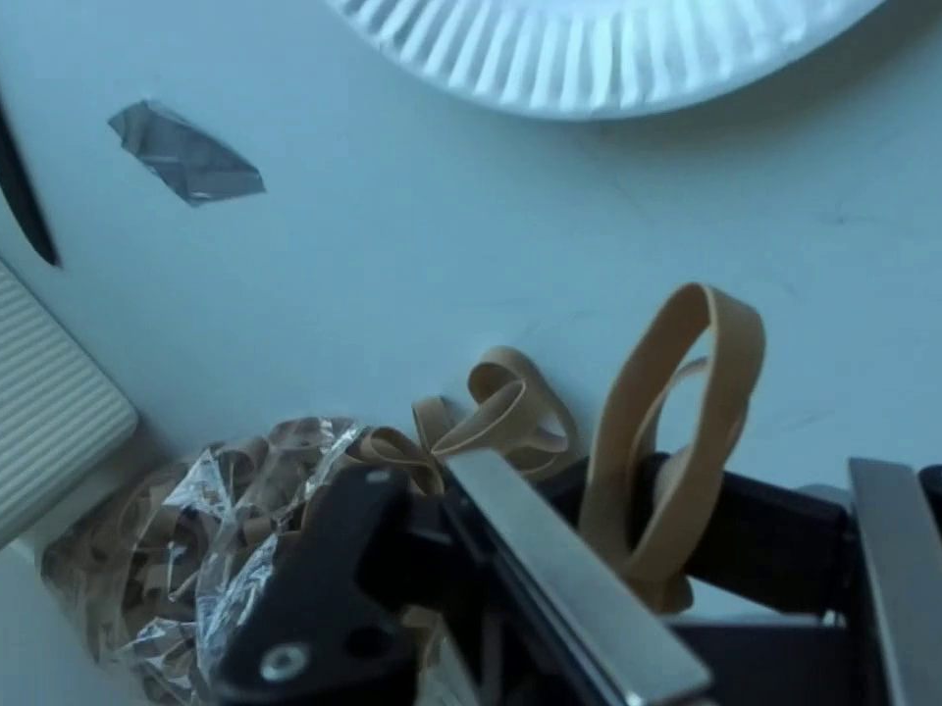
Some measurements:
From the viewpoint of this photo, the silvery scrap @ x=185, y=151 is 31 centimetres away.
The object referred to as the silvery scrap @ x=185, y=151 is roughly 6 centimetres long.
